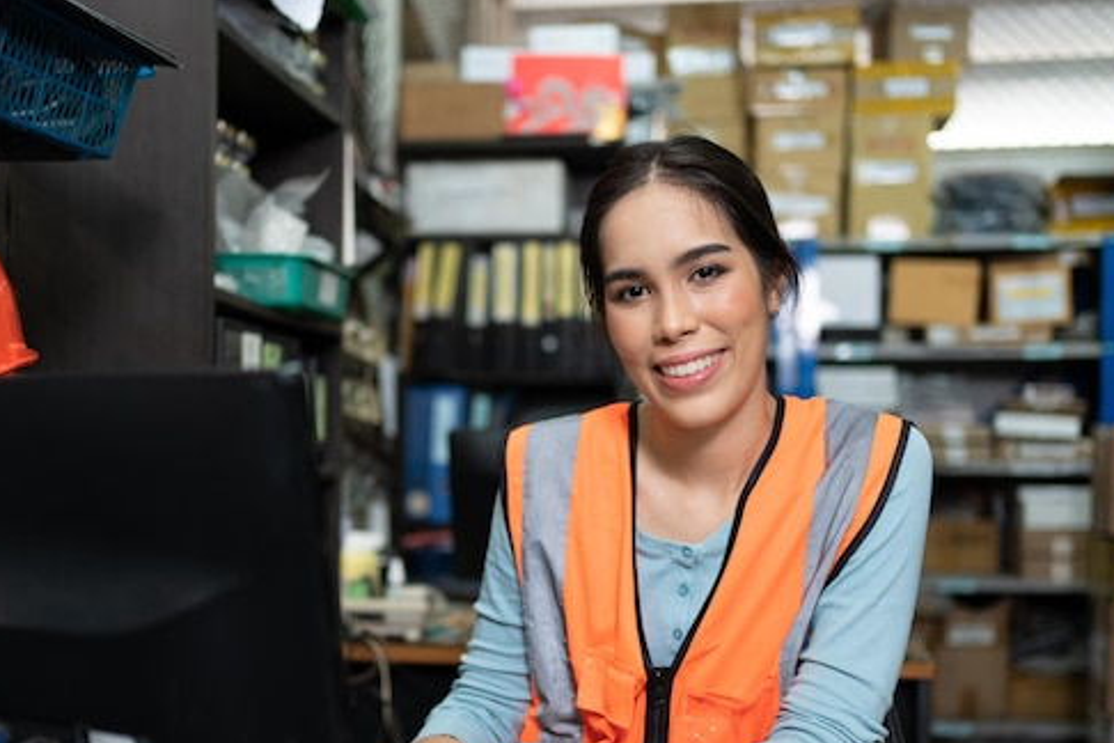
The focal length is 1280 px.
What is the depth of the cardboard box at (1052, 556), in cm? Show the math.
Edges: (1016, 556), (1087, 556)
Real size: about 26.9 cm
Apparent size = 1087 - 1016 = 71 px
Distance from the camera = focal length * real size / apparent size = 1280 * 26.9 / 71 = 485.0 cm
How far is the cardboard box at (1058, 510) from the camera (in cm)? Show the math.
Edges: (1016, 503), (1092, 503)
Real size: about 29.1 cm
Apparent size = 1092 - 1016 = 76 px
Distance from the camera = focal length * real size / apparent size = 1280 * 29.1 / 76 = 490.1 cm
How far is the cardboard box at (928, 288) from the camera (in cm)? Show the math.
Edges: (888, 292), (981, 292)
Real size: about 35.5 cm
Apparent size = 981 - 888 = 93 px
Distance from the camera = focal length * real size / apparent size = 1280 * 35.5 / 93 = 488.6 cm
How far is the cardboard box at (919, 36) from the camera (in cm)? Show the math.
Edges: (870, 28), (969, 34)
Real size: about 37.9 cm
Apparent size = sqrt((969 - 870)^2 + (34 - 28)^2) = 99 px
Distance from the camera = focal length * real size / apparent size = 1280 * 37.9 / 99 = 490.0 cm
